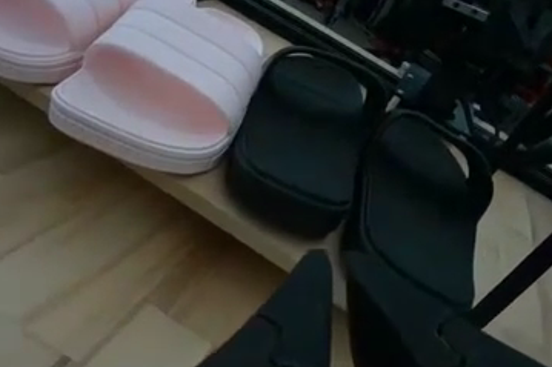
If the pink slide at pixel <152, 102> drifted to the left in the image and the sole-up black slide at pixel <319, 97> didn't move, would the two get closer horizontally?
no
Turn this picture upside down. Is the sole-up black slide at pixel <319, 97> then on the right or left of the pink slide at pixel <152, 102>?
left
